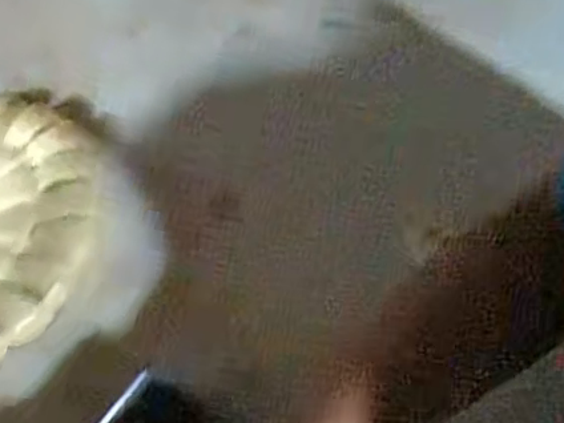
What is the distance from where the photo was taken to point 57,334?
0.61 m

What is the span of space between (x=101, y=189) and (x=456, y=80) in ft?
1.16

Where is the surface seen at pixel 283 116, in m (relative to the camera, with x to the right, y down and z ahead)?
(0.003, -0.092, 0.721)

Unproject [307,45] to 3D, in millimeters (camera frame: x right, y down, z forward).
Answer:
(31, -191, 861)

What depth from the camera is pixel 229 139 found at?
0.72 meters

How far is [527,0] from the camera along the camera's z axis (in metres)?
0.98

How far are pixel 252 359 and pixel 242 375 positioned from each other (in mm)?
15

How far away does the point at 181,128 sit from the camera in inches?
28.27

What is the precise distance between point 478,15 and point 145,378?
69.5 cm

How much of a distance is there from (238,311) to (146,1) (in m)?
0.43

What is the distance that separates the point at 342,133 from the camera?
28.47 inches

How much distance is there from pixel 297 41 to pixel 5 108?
1.080ft

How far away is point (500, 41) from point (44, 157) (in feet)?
2.10

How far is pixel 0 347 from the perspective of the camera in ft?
1.94

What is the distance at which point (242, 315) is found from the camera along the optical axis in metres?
0.59

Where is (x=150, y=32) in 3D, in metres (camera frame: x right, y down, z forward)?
(-0.150, -0.207, 0.875)

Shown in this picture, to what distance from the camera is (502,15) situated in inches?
39.03

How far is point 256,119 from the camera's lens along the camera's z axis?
28.36 inches
